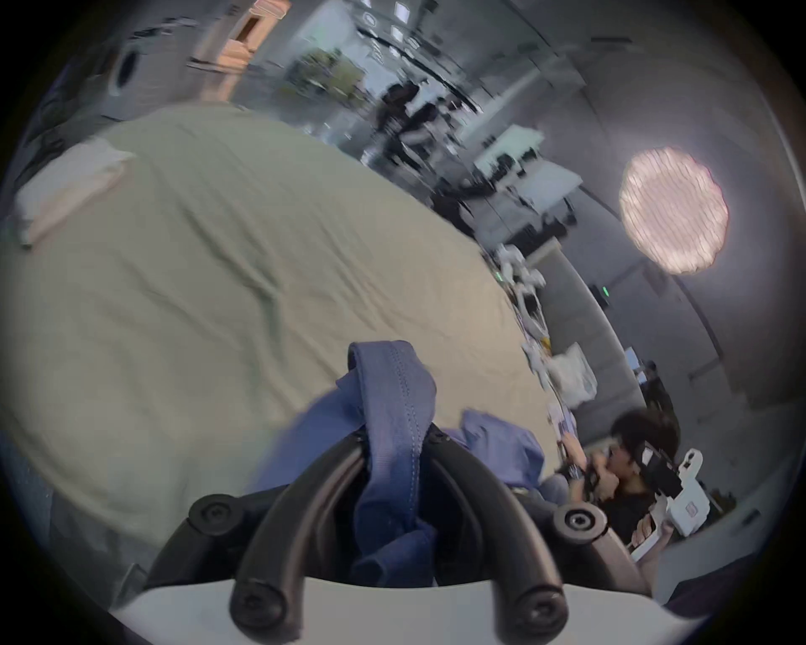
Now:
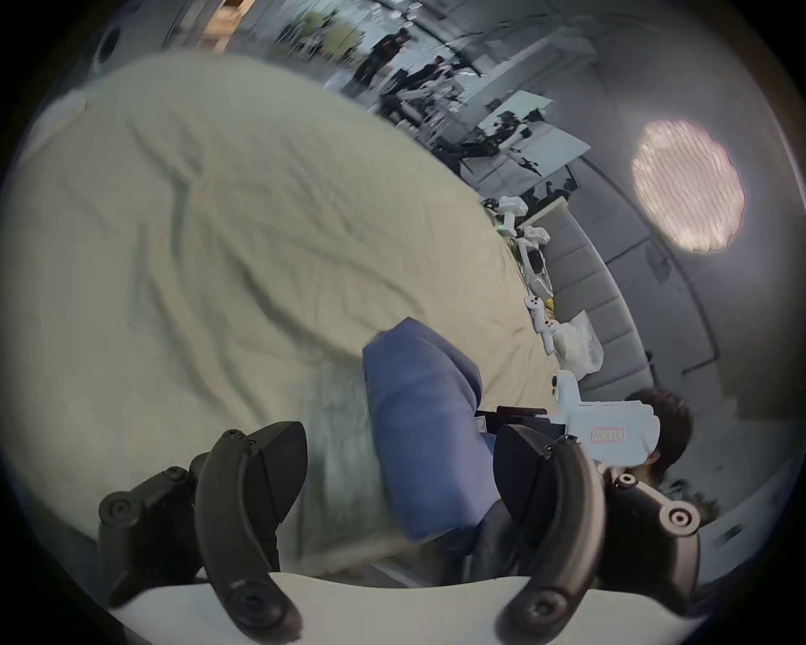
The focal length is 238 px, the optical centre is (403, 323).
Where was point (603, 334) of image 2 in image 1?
[596, 363]
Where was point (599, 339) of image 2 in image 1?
[592, 369]
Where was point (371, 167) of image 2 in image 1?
[390, 251]
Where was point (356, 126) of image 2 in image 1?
[371, 202]
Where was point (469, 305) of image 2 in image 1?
[471, 363]
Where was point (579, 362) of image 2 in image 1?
[574, 391]
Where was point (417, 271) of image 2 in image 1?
[432, 344]
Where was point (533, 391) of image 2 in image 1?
[531, 426]
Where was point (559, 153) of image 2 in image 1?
[553, 187]
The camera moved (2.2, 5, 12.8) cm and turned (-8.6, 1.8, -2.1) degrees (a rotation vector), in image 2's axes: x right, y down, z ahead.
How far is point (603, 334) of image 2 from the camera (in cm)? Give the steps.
Same point in image 1: (596, 363)
Lens distortion: too large to triangulate
Depth ≈ 77.2 cm
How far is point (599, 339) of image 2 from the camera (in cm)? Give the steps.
Same point in image 1: (592, 369)
Lens distortion: too large to triangulate
Depth ≈ 78.3 cm
